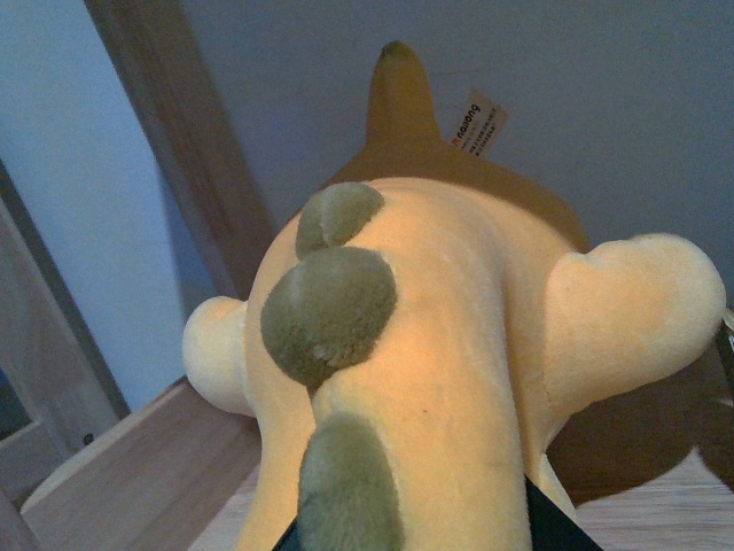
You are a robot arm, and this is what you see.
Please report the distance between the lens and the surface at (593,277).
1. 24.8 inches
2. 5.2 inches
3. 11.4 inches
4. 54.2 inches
2
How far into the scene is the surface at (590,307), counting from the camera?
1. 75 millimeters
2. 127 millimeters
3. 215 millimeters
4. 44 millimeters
2
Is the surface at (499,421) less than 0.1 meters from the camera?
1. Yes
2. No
1
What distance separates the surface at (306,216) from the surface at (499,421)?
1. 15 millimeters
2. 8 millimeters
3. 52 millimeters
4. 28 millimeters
3
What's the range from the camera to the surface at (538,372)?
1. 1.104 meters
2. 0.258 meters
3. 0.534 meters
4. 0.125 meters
4
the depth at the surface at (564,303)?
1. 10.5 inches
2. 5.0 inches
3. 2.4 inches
2
